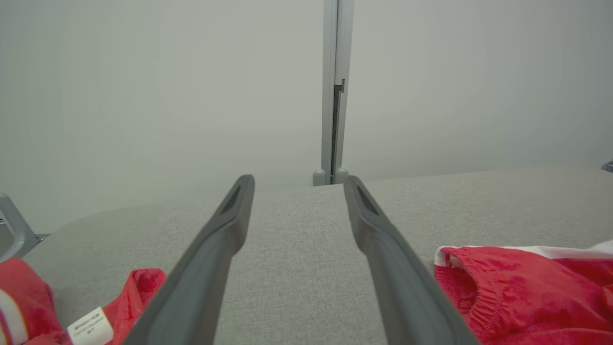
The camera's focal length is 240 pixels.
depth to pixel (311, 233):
30.1 cm
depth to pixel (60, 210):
69.3 cm
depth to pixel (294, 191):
40.7 cm
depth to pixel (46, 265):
27.7 cm
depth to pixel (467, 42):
57.9 cm
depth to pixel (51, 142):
59.2 cm
